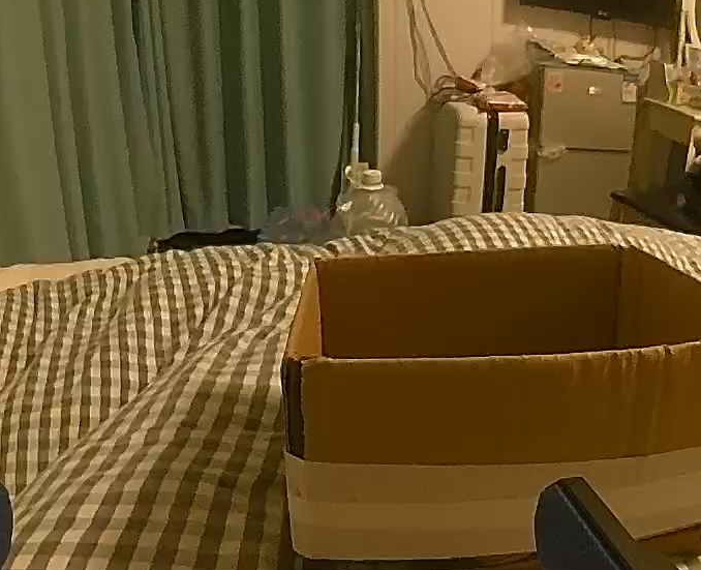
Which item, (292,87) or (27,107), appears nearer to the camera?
(27,107)

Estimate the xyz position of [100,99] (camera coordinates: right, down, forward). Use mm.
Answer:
(-737, -563, 1753)

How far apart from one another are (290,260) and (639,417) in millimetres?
559

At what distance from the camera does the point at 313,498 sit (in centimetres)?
24.6

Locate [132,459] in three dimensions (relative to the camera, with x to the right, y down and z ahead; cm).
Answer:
(-12.1, 9.9, 33.6)

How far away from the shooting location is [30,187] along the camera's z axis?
1.28 m

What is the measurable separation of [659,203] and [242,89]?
63.76 inches

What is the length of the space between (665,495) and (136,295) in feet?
1.87

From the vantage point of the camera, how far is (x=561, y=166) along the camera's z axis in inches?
86.80

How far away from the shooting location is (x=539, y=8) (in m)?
2.33

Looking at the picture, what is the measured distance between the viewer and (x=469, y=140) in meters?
2.12

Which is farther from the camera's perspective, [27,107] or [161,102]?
[161,102]

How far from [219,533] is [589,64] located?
2265 mm

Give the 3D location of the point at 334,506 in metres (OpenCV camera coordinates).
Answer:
(-0.005, 0.089, 0.247)

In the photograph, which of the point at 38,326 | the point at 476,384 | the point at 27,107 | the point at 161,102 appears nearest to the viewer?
the point at 476,384

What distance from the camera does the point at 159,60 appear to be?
2308 mm

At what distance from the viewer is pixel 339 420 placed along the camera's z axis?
237 mm

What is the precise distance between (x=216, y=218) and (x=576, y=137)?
148.5 cm

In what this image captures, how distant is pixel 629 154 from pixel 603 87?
27.8 centimetres

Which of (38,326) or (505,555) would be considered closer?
(505,555)

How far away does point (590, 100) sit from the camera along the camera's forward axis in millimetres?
2133

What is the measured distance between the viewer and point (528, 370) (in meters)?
0.23

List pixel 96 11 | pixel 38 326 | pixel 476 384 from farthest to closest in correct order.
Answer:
pixel 96 11 > pixel 38 326 > pixel 476 384
